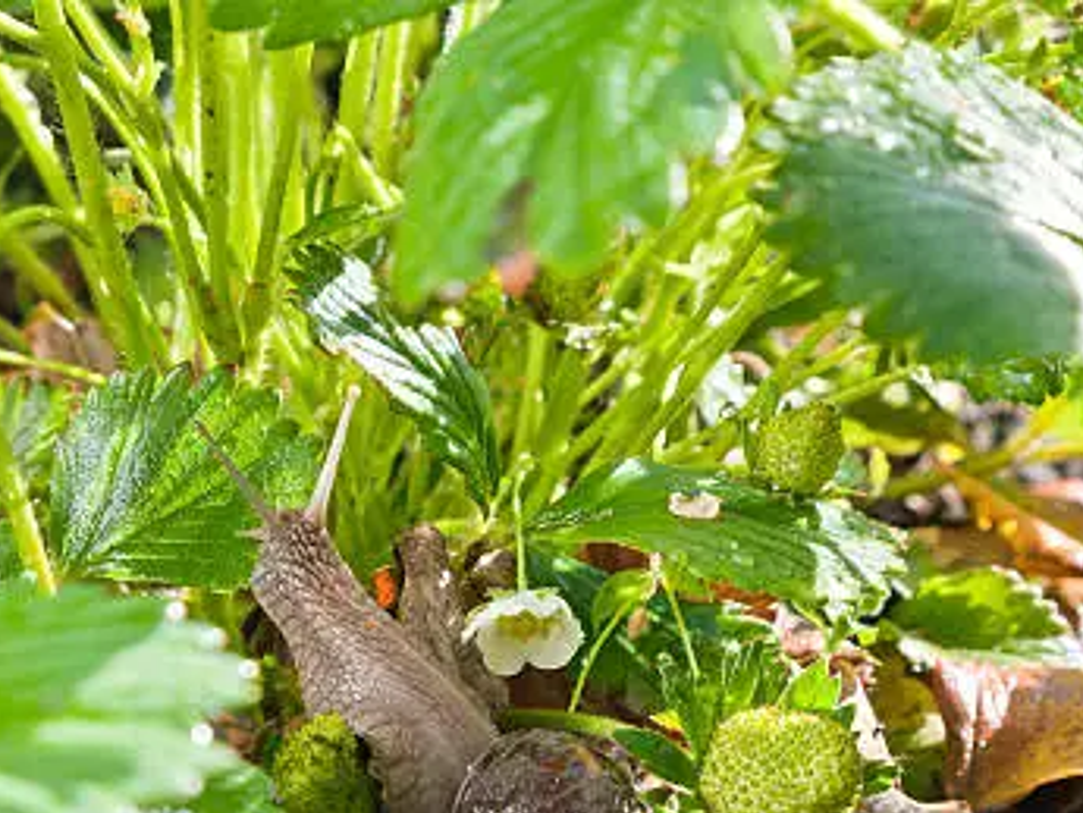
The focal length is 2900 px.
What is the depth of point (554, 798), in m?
0.332
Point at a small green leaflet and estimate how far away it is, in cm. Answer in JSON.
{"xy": [732, 535], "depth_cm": 34.3}
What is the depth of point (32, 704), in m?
0.248
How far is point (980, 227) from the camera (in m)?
0.278
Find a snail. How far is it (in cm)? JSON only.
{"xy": [472, 780], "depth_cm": 34.0}
